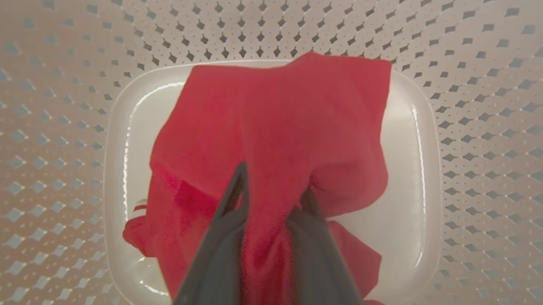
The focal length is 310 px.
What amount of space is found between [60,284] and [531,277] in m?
0.267

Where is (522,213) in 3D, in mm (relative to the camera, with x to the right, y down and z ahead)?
(144, 35, 175)

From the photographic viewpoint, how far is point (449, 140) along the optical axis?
0.230 meters

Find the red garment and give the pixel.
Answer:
(283, 115)

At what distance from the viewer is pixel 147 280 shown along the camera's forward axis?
0.782 feet

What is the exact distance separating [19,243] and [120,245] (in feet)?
0.275

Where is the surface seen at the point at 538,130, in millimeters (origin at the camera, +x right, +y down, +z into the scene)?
(145, -12, 164)

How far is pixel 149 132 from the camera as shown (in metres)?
0.247

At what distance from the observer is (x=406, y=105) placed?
0.826 ft

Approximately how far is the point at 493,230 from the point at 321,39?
164 mm

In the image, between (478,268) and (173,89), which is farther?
(173,89)

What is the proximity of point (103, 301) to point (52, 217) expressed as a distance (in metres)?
0.067

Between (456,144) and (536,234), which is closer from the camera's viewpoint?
(536,234)

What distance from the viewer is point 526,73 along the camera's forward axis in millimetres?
164

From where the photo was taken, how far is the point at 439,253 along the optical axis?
0.235 meters

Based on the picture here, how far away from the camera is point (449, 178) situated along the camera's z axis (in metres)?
0.233

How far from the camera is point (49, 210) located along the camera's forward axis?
7.25 inches
